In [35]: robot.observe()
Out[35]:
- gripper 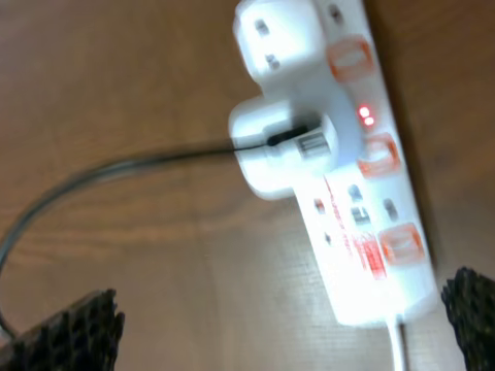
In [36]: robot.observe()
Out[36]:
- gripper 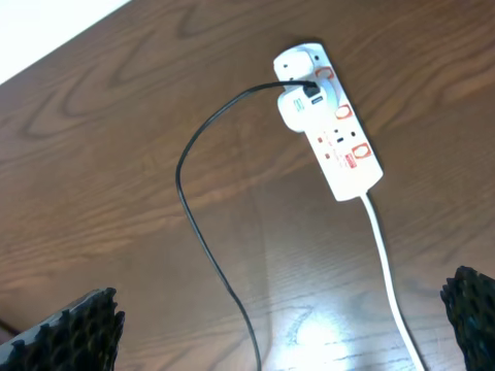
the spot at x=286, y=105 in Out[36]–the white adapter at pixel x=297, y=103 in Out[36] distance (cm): 1.4
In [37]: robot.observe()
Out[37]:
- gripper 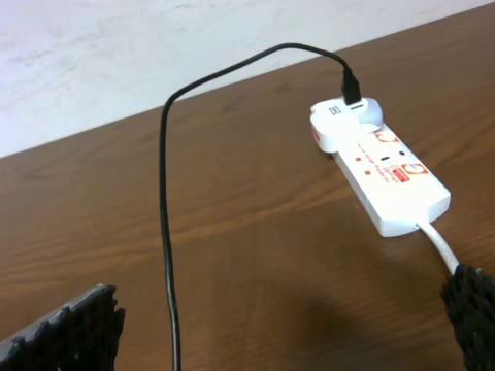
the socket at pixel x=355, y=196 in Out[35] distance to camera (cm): 18.7
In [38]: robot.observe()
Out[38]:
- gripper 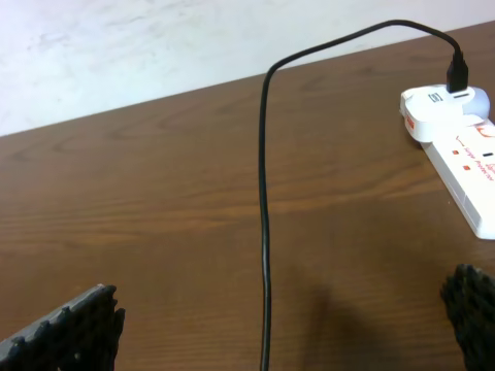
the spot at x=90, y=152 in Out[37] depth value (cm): 55.0
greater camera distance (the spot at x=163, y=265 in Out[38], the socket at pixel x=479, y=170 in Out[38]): spot at x=163, y=265 in Out[38]
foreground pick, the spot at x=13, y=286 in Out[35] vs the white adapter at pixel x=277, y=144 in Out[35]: white adapter at pixel x=277, y=144 in Out[35]
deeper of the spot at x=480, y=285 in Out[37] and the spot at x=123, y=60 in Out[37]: spot at x=123, y=60 in Out[37]
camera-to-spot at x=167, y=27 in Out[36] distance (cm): 51.1
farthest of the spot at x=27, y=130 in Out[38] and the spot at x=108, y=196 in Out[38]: spot at x=27, y=130 in Out[38]
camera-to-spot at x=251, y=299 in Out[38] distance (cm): 26.7
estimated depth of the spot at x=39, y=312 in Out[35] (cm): 42.3
